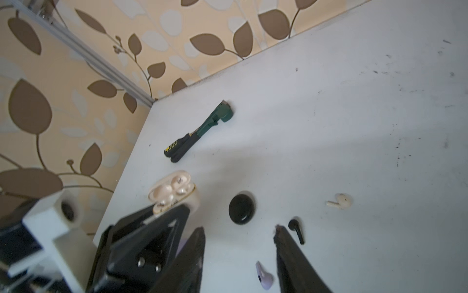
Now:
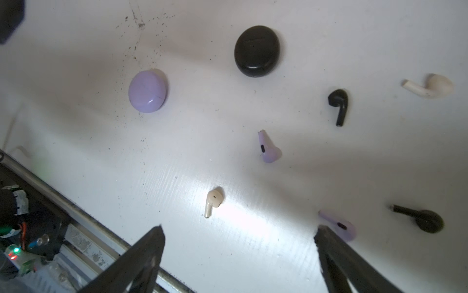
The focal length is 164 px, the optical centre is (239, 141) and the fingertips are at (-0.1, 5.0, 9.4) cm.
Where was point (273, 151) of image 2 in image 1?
[268, 279]
